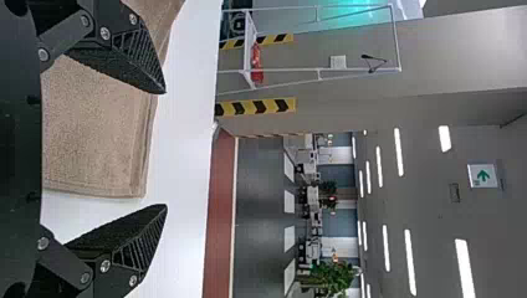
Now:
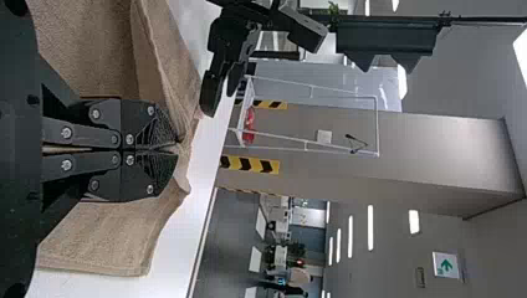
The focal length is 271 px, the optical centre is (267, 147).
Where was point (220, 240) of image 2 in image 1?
[251, 187]
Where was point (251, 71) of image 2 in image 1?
[248, 3]
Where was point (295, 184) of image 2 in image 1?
[314, 118]
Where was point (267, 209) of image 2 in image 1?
[293, 153]
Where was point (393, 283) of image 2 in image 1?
[427, 203]
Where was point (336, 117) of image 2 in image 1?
[348, 38]
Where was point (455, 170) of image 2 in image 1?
[490, 71]
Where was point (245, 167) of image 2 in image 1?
[260, 109]
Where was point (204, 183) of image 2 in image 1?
[200, 104]
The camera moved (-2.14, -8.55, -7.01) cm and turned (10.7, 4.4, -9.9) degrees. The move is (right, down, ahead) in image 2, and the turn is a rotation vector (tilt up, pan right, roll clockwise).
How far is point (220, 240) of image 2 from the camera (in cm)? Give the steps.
Match in image 1: (251, 187)
Lens distortion: small
Corrected for the turn = (251, 187) rotated by (-10.7, -4.4, 9.9) degrees = (217, 236)
Shift in y = 236 - 240 = -4 px, too small to triangulate
Estimated depth ≈ 365.7 cm
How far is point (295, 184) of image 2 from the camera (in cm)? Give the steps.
Match in image 1: (314, 118)
Lens distortion: small
Corrected for the turn = (314, 118) rotated by (-10.7, -4.4, 9.9) degrees = (293, 175)
Shift in y = 175 - 184 = -9 px, too small to triangulate
Estimated depth ≈ 258.6 cm
